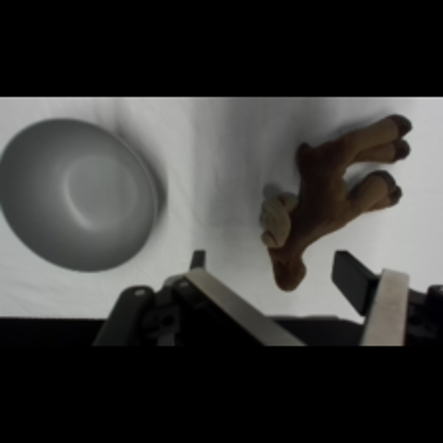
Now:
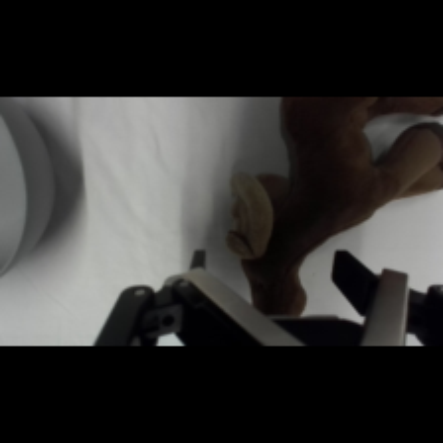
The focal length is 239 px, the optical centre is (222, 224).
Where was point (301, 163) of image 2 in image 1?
[308, 192]
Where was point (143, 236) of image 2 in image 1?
[203, 232]
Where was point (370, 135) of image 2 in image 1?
[351, 171]
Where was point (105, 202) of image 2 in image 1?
[180, 210]
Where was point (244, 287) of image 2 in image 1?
[266, 264]
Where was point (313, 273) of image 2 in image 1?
[311, 256]
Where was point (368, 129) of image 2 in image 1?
[349, 168]
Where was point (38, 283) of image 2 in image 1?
[132, 261]
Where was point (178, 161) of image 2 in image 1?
[229, 185]
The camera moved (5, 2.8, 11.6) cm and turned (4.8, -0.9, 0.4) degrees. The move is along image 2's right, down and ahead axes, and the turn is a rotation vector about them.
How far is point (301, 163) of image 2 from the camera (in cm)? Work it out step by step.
Same point in image 1: (308, 192)
Lens distortion: small
Corrected for the turn = (308, 192) rotated by (-4.8, 0.9, -0.4) degrees = (311, 211)
Parallax in y = 211 - 163 = 48 px
Pixels from centre = 211 - 224 = -13 px
Depth = (focal length * move down - pixels from centre * move ahead) / parallax = (239 * 2.8 - (-13) * 11.6) / 48 = (669.2 - (-150.8)) / 48 = 820 / 48 = 17.1 cm
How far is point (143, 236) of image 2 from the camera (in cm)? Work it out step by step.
Same point in image 1: (203, 232)
Lens distortion: small
Corrected for the turn = (203, 232) rotated by (-4.8, 0.9, -0.4) degrees = (207, 252)
Parallax in x = 207 - 143 = 64 px
Pixels from centre = 207 - 222 = -15 px
Depth = (focal length * move right - pixels from centre * move ahead) / parallax = (239 * 5 - (-15) * 11.6) / 64 = (1195 - (-174)) / 64 = 1369 / 64 = 21.4 cm
